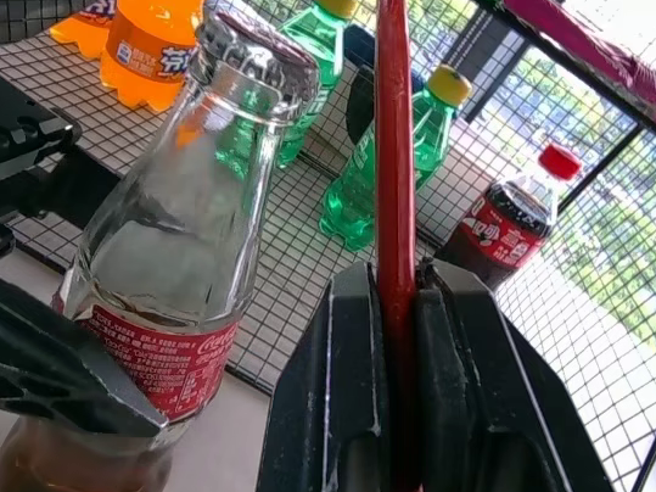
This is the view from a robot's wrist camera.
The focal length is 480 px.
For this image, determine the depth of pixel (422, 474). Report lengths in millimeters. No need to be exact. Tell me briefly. In this image, the depth of pixel (422, 474) is roughly 69 mm.
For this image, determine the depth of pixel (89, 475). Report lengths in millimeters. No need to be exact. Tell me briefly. In this image, the depth of pixel (89, 475) is roughly 154 mm.
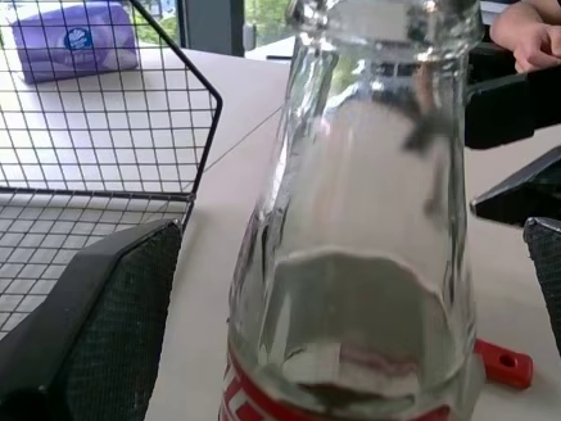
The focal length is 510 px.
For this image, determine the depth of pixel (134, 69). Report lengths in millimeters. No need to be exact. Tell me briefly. In this image, the depth of pixel (134, 69) is roughly 578 mm.
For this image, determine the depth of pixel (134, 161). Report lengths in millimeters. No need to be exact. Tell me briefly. In this image, the depth of pixel (134, 161) is roughly 372 mm.
